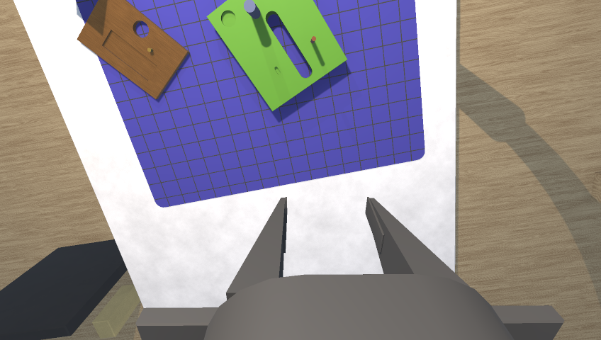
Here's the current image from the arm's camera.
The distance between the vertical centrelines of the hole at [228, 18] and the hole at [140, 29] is 154 mm.
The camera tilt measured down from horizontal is 71 degrees.
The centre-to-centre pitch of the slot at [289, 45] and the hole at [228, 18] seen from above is 105 mm.
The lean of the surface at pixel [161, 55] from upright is 90 degrees.
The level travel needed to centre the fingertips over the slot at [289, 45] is 109 mm.
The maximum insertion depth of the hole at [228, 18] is 5 mm.
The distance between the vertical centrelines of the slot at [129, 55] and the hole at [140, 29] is 50 mm.
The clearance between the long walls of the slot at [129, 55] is 32 mm.
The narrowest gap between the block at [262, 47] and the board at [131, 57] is 65 mm.
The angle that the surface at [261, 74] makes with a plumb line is 90 degrees.
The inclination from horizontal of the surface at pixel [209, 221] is 0 degrees.
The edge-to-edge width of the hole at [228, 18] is 24 mm.
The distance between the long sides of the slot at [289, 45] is 22 mm.
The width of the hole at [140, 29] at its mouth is 26 mm.
